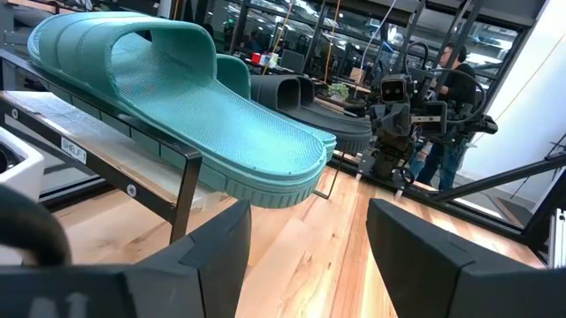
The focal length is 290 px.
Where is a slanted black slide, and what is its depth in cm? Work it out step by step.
Location: (276, 89)
Opposite edges: (255, 76), (368, 143)
Span in the image = sqrt((368 - 255)^2 + (143 - 76)^2) = 131 px
Physical span ≈ 17.1 cm
Depth = focal length * physical span / span in the image = 290 * 17.1 / 131 = 37.9 cm
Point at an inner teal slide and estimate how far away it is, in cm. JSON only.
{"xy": [152, 78], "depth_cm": 22.0}
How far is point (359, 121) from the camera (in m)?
0.436
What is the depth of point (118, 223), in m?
0.337
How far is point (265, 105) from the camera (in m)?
0.354
